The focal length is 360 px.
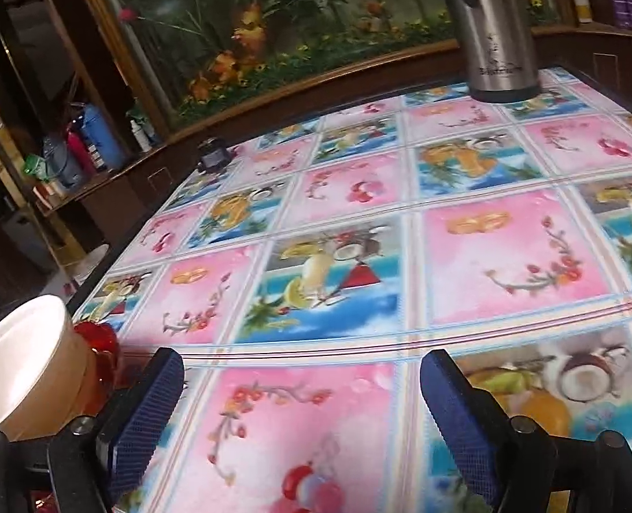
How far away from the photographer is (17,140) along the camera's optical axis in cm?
150.7

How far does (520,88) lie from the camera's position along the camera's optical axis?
1.362 feet

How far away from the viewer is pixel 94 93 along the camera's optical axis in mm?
1328

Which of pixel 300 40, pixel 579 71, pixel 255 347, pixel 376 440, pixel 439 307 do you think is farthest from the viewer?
pixel 300 40

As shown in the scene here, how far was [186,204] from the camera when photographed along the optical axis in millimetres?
560

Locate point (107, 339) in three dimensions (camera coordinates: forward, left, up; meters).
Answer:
(0.243, 0.165, -0.066)

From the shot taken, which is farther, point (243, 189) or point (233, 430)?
point (243, 189)

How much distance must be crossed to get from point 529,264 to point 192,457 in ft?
0.83

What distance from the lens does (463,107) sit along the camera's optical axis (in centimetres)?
47.0

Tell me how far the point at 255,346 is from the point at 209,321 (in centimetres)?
6.4

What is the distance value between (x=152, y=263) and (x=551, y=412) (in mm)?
449

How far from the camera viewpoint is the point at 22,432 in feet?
0.46

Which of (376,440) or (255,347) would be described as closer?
(376,440)

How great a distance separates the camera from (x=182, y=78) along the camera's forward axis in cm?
135.8

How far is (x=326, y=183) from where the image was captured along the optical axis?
1.367 ft

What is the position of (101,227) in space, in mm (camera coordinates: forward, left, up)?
(1644, 1136, 156)

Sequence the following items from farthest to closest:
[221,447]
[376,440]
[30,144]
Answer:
[30,144] > [221,447] > [376,440]

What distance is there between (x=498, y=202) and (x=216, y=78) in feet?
4.47

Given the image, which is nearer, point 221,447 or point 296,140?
point 221,447

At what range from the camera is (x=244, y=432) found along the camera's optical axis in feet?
0.63

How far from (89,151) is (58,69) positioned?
0.86 meters

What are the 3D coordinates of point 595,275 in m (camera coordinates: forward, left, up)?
(0.180, -0.183, -0.012)

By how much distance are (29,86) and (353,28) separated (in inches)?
80.17
